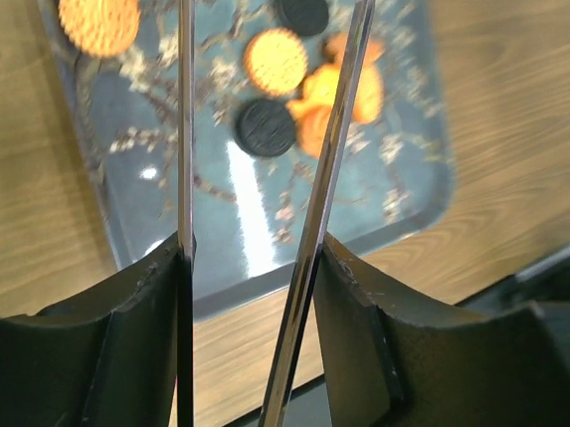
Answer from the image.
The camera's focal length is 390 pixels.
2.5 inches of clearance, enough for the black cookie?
Yes
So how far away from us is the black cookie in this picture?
Approximately 11 inches
